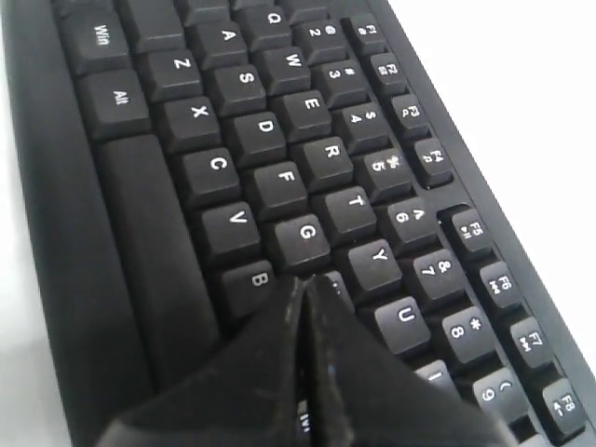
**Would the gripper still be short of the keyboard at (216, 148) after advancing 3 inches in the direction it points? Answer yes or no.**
No.

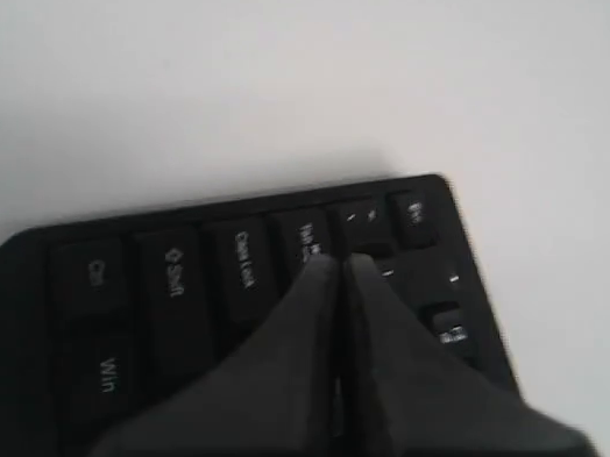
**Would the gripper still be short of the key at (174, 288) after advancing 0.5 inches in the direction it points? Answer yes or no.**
Yes.

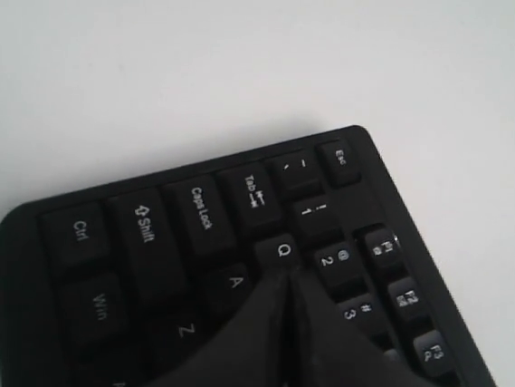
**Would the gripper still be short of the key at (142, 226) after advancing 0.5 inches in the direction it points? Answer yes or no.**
Yes.

